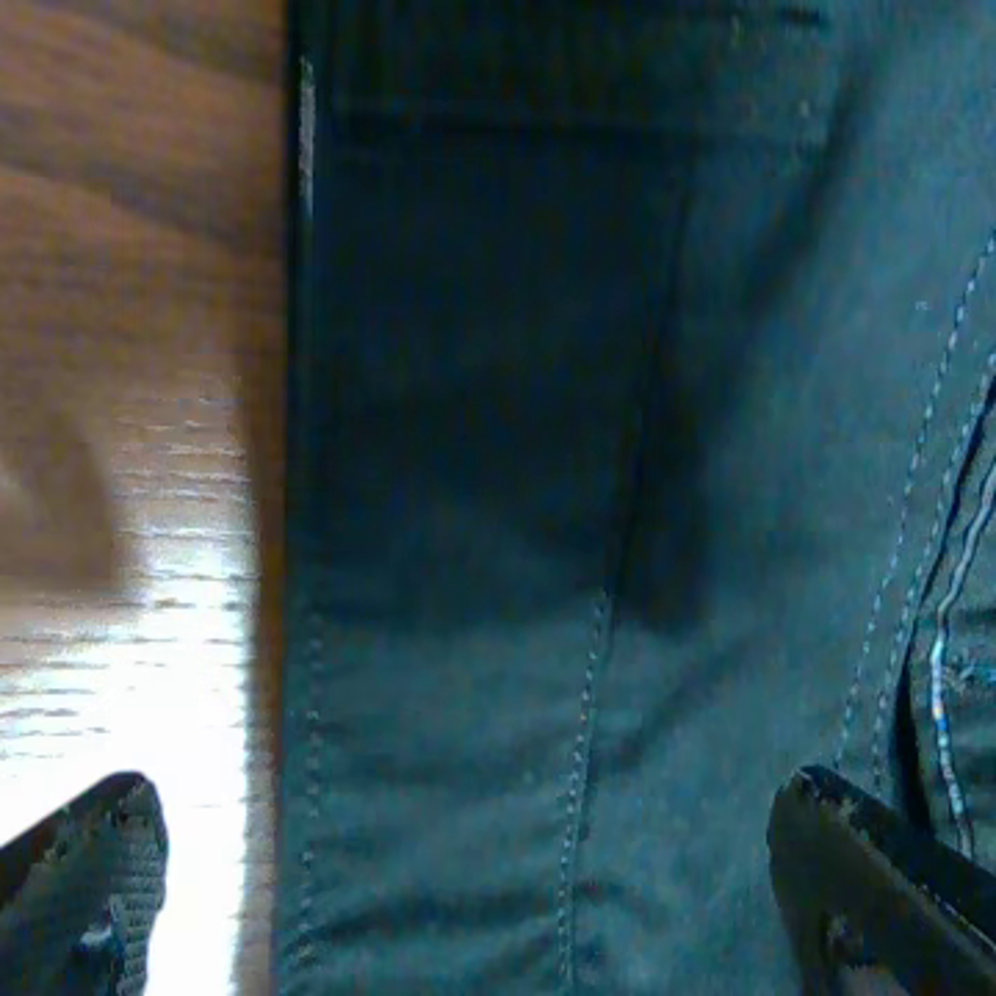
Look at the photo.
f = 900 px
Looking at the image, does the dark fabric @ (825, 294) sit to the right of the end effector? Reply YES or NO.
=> YES.
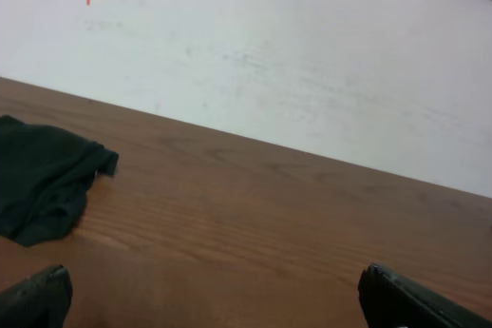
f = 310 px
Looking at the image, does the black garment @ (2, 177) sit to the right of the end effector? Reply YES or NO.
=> NO.
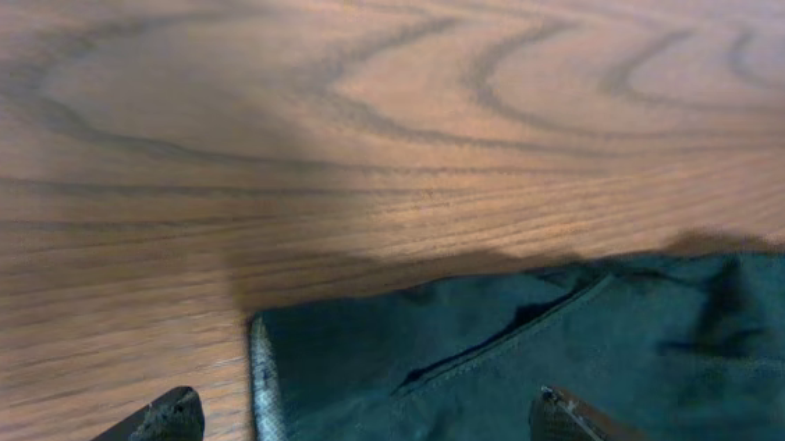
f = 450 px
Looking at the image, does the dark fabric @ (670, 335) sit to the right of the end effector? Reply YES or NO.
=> YES.
